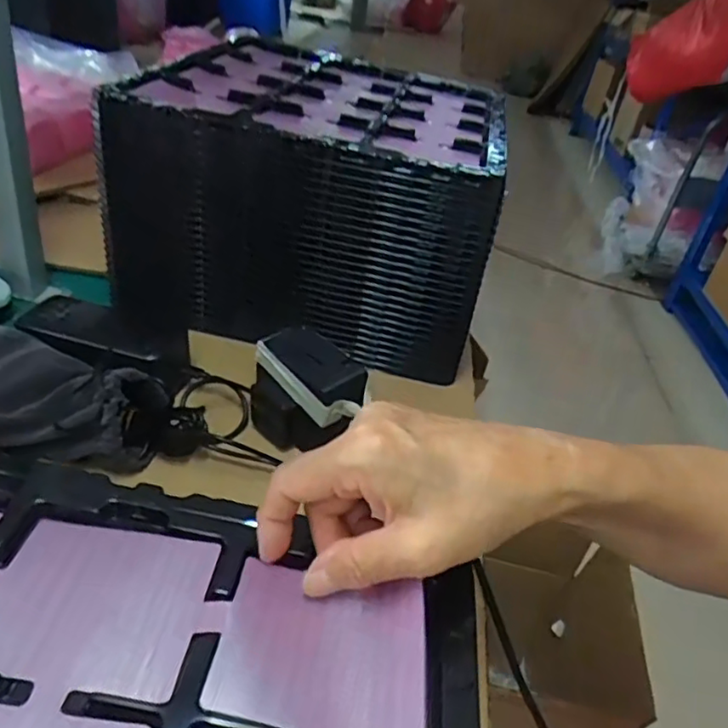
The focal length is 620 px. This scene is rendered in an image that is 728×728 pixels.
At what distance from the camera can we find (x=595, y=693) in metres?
0.862

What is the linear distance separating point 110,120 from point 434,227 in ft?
0.884

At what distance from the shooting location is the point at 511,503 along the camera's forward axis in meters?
0.262

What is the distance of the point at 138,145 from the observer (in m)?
0.497

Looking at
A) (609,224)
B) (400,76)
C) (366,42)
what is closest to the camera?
(400,76)

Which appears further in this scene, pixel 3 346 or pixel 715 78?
pixel 715 78

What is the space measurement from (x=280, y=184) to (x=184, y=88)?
6.38 inches

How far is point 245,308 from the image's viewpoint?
1.854 ft

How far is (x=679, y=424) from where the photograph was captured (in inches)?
82.82

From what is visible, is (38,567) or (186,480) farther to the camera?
(186,480)

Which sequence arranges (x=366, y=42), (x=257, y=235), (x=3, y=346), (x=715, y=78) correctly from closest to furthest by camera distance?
(x=3, y=346)
(x=257, y=235)
(x=366, y=42)
(x=715, y=78)

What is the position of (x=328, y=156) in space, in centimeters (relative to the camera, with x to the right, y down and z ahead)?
(-2.7, -15.9, 47.5)

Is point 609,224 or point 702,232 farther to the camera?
point 609,224

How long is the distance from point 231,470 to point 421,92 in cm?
48.3

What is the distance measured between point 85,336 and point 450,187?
0.989ft

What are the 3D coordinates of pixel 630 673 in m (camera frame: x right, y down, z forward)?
(0.367, 0.426, 0.855)

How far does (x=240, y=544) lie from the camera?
29.8 cm

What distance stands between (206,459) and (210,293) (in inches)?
6.80

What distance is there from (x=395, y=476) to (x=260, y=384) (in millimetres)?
229

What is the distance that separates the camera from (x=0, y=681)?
239 mm

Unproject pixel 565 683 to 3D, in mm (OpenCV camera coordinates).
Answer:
(283, 448, 870)

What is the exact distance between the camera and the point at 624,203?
8.458 ft

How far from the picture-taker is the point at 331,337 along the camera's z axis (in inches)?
22.20
